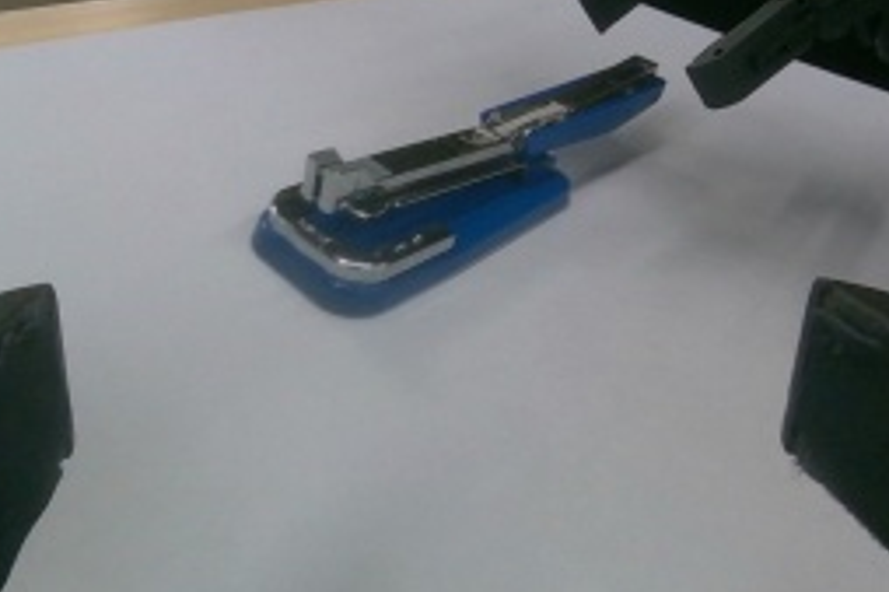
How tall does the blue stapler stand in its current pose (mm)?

37mm

